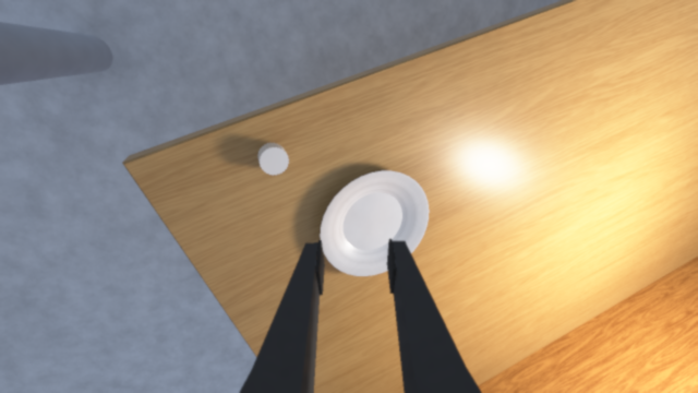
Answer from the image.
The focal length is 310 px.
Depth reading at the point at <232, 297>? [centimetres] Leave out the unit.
41.6
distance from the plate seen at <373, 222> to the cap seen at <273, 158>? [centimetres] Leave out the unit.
17.1
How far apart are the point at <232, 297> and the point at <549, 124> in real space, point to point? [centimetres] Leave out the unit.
52.6
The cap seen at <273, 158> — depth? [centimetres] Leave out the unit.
34.1
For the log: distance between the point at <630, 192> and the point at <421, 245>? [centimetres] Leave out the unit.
47.5
